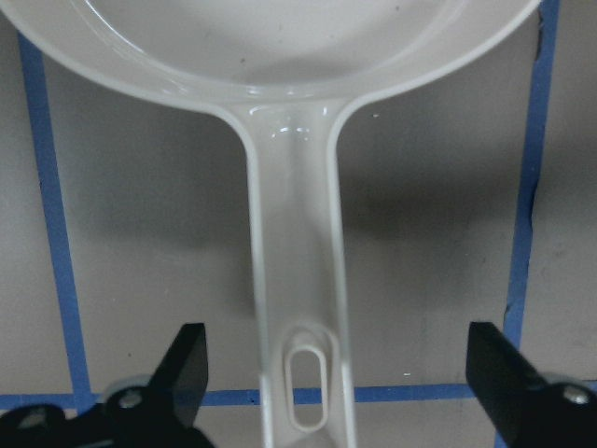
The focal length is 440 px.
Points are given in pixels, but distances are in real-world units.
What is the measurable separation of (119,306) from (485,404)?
0.18m

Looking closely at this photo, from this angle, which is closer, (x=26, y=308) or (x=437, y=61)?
(x=437, y=61)

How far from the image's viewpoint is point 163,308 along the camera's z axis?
0.23m

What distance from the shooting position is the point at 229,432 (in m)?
0.25

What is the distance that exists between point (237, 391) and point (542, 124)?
0.21 meters

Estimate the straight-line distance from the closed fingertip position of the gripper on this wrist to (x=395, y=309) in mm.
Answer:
83

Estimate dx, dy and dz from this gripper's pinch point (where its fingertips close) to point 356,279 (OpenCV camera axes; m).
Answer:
(0.015, -0.009, 0.070)

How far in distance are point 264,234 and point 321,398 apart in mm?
134

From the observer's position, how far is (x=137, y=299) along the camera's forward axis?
22.8 cm

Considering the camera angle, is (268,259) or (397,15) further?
(397,15)

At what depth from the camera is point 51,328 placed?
0.23 meters

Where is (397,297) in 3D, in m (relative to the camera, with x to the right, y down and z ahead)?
(0.049, 0.040, 0.232)

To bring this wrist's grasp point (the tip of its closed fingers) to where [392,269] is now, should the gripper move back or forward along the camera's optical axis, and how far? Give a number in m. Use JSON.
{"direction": "forward", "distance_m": 0.069}

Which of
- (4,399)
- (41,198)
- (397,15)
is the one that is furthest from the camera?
(4,399)

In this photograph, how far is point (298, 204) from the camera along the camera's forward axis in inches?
6.15

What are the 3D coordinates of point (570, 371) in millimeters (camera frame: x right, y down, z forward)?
(150, 85, 246)

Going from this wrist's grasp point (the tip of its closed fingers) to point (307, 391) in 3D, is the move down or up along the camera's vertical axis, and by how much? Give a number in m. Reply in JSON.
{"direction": "down", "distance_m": 0.056}

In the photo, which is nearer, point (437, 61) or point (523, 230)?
point (437, 61)

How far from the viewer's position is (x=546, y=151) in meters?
0.22

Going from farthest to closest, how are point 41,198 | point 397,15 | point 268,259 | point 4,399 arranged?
point 4,399
point 41,198
point 397,15
point 268,259

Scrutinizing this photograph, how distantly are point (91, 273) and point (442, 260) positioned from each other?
0.18 metres

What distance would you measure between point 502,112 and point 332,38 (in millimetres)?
90

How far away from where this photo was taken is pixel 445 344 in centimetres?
24.0

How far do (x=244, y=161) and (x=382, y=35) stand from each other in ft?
0.28

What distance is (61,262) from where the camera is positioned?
0.22 metres

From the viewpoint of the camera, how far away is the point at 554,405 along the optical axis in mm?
94

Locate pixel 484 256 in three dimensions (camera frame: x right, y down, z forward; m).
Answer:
(0.093, 0.017, 0.228)
